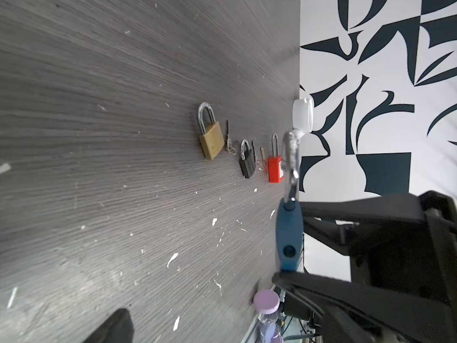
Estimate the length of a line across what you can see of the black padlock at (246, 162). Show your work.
Real size ≈ 5.3 cm
Opposite edges: (242, 140), (250, 177)
Size in the image = √((250 − 242)² + (177 − 140)²) = 38 px
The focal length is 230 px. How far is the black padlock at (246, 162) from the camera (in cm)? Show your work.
Distance = focal length × real size / size in the image = 230 × 5.3 / 38 = 32.1 cm
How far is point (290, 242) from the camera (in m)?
0.120
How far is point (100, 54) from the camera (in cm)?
14.2
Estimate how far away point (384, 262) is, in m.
0.156
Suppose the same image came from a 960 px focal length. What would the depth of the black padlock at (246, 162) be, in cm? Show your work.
Distance = focal length × real size / size in the image = 960 × 5.3 / 38 = 133.9 cm
